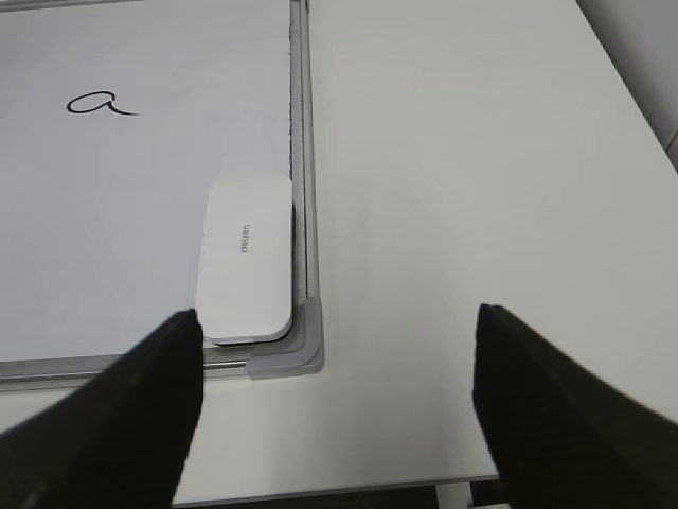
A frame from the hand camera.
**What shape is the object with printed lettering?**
Rectangle with rounded corners

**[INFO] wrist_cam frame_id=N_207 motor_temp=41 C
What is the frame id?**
N_207

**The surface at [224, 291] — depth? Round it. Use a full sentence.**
Judging by eye, the surface at [224, 291] is 0.32 m from the camera.

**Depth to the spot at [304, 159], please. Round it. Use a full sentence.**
The range from the camera to the spot at [304, 159] is 0.43 m.

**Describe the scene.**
A small whiteboard with a grey frame lies on a white table, with a black handwritten mark near its upper left. A white rounded block sits on the board near its lower right corner. Two blurry dark gripper fingers show at the bottom of the view.

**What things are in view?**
A white table, a framed whiteboard with a black mark, a white rounded block and two dark gripper fingers.

